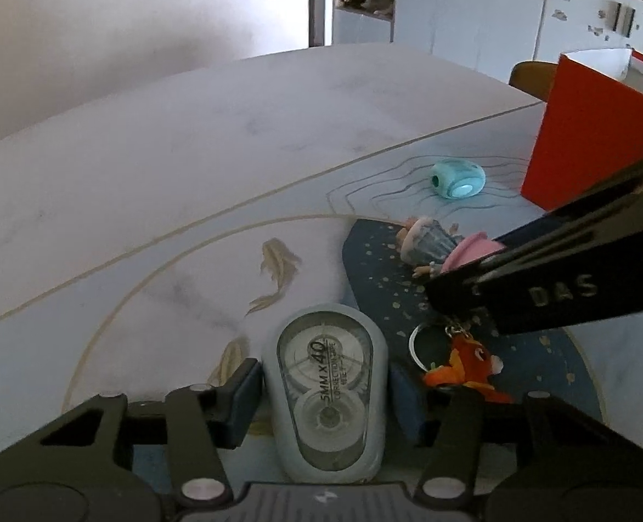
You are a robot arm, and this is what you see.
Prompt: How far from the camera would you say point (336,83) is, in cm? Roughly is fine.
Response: 42 centimeters

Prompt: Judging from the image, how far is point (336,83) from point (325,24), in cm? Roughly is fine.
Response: 278 centimeters

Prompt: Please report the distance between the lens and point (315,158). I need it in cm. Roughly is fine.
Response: 30 centimeters

